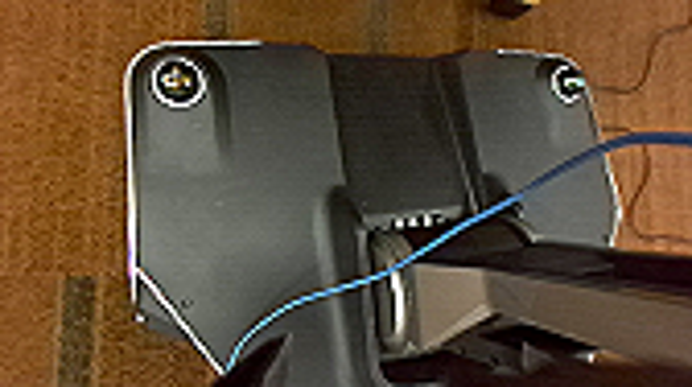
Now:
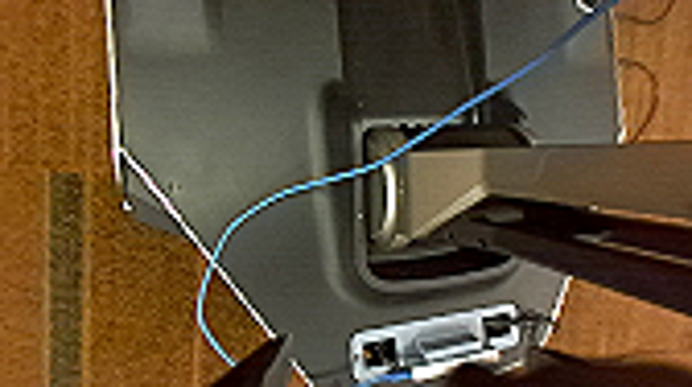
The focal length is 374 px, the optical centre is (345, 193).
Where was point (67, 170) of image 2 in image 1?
[81, 274]
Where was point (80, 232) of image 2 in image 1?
[90, 335]
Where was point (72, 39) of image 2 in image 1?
[91, 149]
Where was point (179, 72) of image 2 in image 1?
[192, 191]
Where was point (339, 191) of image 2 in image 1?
[347, 301]
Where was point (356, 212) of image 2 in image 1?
[366, 320]
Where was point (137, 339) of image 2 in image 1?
out of view
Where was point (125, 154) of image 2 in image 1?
[141, 274]
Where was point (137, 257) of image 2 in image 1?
[147, 359]
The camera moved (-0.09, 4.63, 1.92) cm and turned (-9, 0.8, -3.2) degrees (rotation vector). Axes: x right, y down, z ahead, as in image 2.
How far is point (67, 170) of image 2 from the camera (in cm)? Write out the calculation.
Same point in image 1: (81, 274)
Lens distortion: small
With the camera's turn undone = (81, 274) rotated by (9, -0.8, 3.2) degrees = (76, 200)
Disparity in y = 200 - 170 = 30 px
Pixels from centre = 200 - 193 = 7 px
Depth = (focal length * move down - pixels from centre * move ahead) / disparity = (374 * 4.63 - 7 * 1.92) / 30 = (1731.62 - 13.44) / 30 = 1718.18 / 30 = 57.3 cm
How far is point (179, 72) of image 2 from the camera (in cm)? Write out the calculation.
Same point in image 1: (192, 191)
Lens distortion: small
With the camera's turn undone = (192, 191) rotated by (9, -0.8, 3.2) degrees = (186, 123)
Disparity in y = 123 - 72 = 51 px
Pixels from centre = 123 - 193 = -70 px
Depth = (focal length * move down - pixels from centre * move ahead) / disparity = (374 * 4.63 - (-70) * 1.92) / 51 = (1731.62 - (-134.4)) / 51 = 1866.02 / 51 = 36.6 cm
